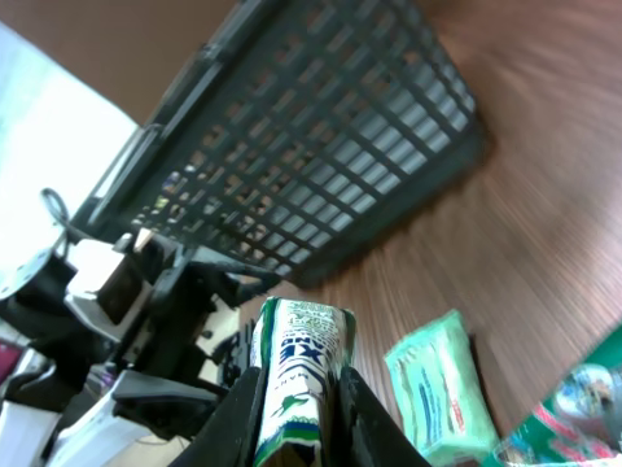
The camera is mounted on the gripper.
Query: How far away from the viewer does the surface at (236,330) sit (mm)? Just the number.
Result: 632
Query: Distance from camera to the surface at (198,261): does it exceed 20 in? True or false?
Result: False
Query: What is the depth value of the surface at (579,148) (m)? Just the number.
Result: 0.373
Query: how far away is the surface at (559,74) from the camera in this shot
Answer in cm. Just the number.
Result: 44.2
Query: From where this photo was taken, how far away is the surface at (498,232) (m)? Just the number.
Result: 0.390
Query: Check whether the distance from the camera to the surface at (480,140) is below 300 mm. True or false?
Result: False
